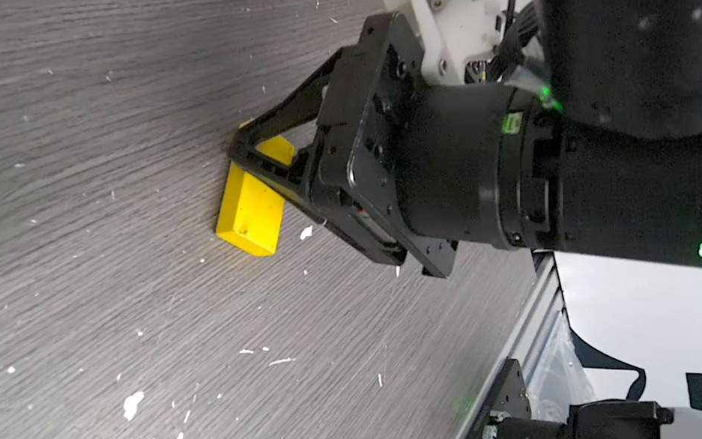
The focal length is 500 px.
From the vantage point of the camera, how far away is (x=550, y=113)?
0.558ft

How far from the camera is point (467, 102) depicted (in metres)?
0.18

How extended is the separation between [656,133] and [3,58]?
0.687 feet

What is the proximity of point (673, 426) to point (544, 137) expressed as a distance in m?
0.29

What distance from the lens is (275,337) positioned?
0.884 feet

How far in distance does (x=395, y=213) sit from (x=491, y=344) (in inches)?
14.23

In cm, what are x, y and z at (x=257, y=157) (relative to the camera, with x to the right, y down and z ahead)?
(-4.6, -2.7, 23.8)

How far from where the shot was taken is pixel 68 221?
186 millimetres

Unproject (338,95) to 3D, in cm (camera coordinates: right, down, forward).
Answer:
(-0.6, -4.1, 18.5)

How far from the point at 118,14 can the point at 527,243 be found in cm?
19.2

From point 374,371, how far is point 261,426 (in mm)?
108

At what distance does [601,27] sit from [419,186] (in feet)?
0.27

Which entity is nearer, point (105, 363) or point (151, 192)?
point (105, 363)

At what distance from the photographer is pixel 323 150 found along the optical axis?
0.588 feet

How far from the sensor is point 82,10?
204mm

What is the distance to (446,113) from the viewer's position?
18.5 centimetres

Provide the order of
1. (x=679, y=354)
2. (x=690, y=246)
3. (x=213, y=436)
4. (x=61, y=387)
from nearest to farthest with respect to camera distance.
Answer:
1. (x=690, y=246)
2. (x=61, y=387)
3. (x=213, y=436)
4. (x=679, y=354)

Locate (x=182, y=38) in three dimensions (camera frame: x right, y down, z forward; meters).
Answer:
(-0.084, -0.083, 0.246)

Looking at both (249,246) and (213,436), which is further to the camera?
(249,246)

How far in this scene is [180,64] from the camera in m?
0.24

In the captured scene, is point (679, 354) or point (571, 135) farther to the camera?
point (679, 354)

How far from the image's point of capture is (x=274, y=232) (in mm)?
260

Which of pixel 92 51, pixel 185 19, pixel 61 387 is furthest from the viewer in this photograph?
pixel 185 19
